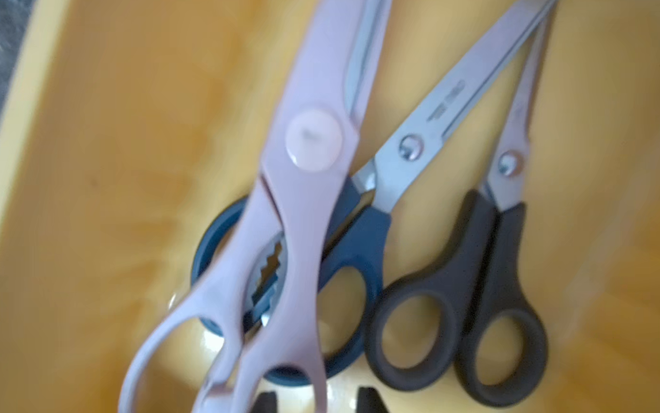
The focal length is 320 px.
### Say which is nearer to the lens: the spot at (573, 195) or the spot at (197, 409).
The spot at (197, 409).

### How far back from the lens is the spot at (390, 288)?
10.6 cm.

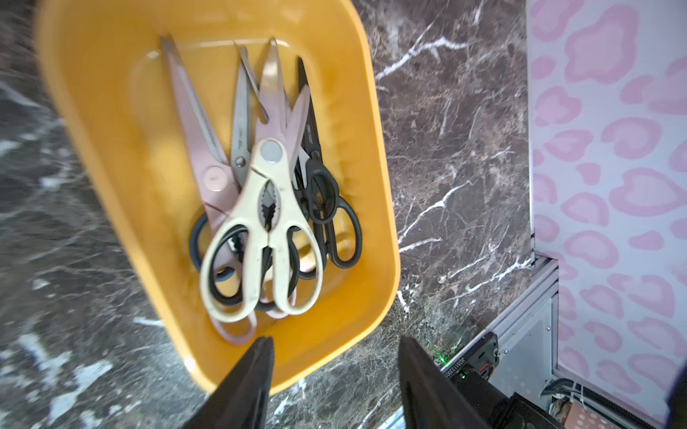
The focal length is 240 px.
### Say which is nearer to the lens: the spot at (546, 202) or the spot at (251, 70).
The spot at (251, 70).

### How far back from the lens is the spot at (107, 139)?
12.3 cm.

